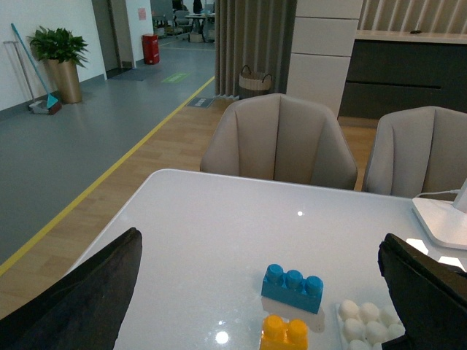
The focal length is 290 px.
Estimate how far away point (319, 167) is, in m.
0.85
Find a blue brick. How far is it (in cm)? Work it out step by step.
Pixel: (287, 288)
Edges: (263, 277), (321, 296)
Size in pixels = √((321 - 263)² + (296 - 277)²) = 61 px
Physical size ≈ 9.1 cm
Depth = focal length × physical size / size in pixels = 290 × 9.1 / 61 = 43.3 cm
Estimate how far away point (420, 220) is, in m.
0.68
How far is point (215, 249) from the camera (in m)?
0.59
